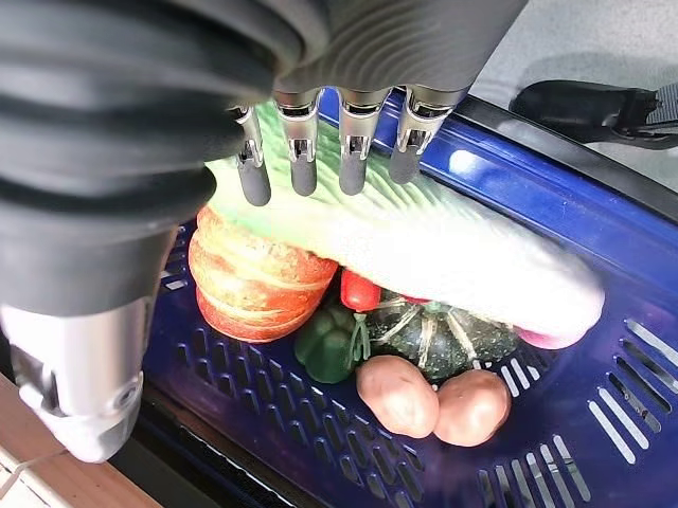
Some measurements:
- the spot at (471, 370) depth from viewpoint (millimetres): 382
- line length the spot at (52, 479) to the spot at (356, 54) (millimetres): 261
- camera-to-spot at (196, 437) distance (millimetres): 261
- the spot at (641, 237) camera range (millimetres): 188
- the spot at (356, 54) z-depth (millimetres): 69
